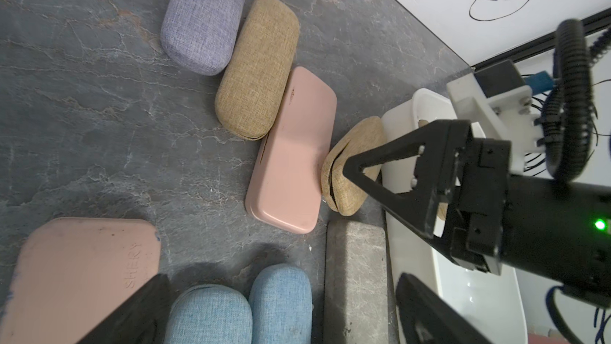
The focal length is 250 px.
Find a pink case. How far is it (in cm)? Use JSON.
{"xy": [284, 196], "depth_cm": 22.5}
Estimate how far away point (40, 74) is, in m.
0.170
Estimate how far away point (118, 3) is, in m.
0.209
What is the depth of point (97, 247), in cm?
14.6
